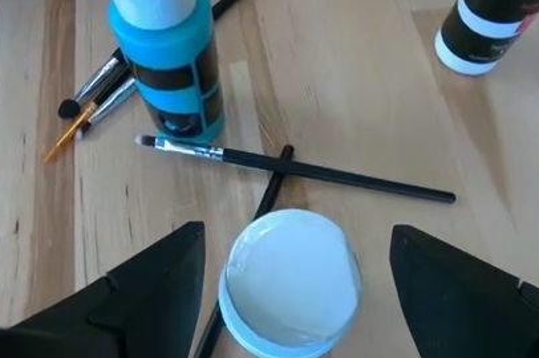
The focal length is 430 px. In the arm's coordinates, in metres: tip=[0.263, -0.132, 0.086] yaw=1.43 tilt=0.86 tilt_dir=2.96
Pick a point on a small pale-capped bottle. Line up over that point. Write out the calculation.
Small pale-capped bottle: pixel (290, 285)
Spot straight below the gripper: (300, 250)
Offset right in the image ~ -0.006 m
Offset up in the image ~ -0.017 m
Image right, in the arm's axes = (cos(yaw), sin(yaw)) = (cos(1.43), sin(1.43)) = (0.140, 0.990)
Image up, in the arm's axes = (-sin(yaw), cos(yaw)) = (-0.990, 0.140)
Move = offset right * image right + offset up * image up = -0.006 * (0.140, 0.990) + (-0.017) * (-0.990, 0.140) = (0.016, -0.008) m
Target = tip + move = (0.263, -0.132) + (0.016, -0.008) = (0.279, -0.140) m
Length of the move = sqrt(0.016**2 + (-0.008)**2) = 0.018 m
Lined up before moving (within 0.02 m)? 0.018 < 0.02, so yes
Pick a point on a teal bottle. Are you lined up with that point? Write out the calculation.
Teal bottle: pixel (165, 47)
Spot straight below the gripper: (300, 250)
Offset right in the image ~ -0.040 m
Offset up in the image ~ 0.064 m
Image right, in the arm's axes = (cos(yaw), sin(yaw)) = (cos(1.43), sin(1.43)) = (0.140, 0.990)
Image up, in the arm's axes = (-sin(yaw), cos(yaw)) = (-0.990, 0.140)
Move = offset right * image right + offset up * image up = -0.040 * (0.140, 0.990) + 0.064 * (-0.990, 0.140) = (-0.069, -0.031) m
Target = tip + move = (0.263, -0.132) + (-0.069, -0.031) = (0.194, -0.163) m
Length of the move = sqrt((-0.069)**2 + (-0.031)**2) = 0.076 m
Lined up (within 0.02 m)? 0.076 >= 0.02, so no
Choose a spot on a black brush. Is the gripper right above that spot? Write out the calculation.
Black brush: pixel (296, 171)
Spot straight below the gripper: (300, 250)
Offset right in the image ~ 0.008 m
Offset up in the image ~ 0.057 m
Image right, in the arm's axes = (cos(yaw), sin(yaw)) = (cos(1.43), sin(1.43)) = (0.140, 0.990)
Image up, in the arm's axes = (-sin(yaw), cos(yaw)) = (-0.990, 0.140)
Move = offset right * image right + offset up * image up = 0.008 * (0.140, 0.990) + 0.057 * (-0.990, 0.140) = (-0.055, 0.016) m
Target = tip + move = (0.263, -0.132) + (-0.055, 0.016) = (0.208, -0.116) m
Length of the move = sqrt((-0.055)**2 + 0.016**2) = 0.057 m
Lined up (within 0.02 m)? 0.057 >= 0.02, so no
